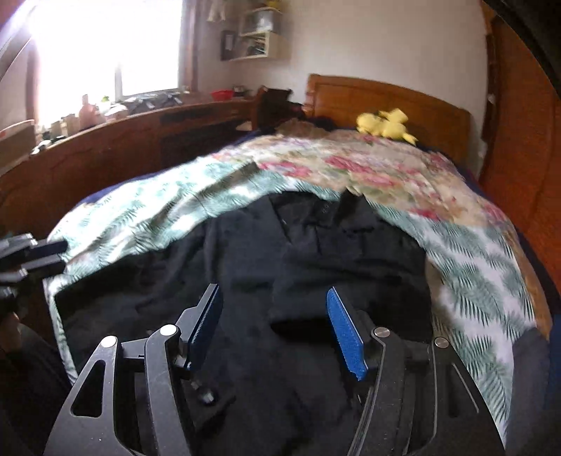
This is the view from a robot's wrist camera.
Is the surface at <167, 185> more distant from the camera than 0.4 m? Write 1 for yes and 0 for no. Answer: 1
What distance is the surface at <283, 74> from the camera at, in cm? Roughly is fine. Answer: Its depth is about 166 cm.
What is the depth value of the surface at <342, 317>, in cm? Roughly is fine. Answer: Depth: 9 cm.
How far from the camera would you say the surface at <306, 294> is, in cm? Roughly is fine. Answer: Its depth is about 27 cm.
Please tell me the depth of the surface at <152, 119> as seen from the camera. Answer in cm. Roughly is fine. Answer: The camera is 100 cm from the surface at <152, 119>.
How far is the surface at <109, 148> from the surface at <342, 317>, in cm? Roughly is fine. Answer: Around 127 cm.
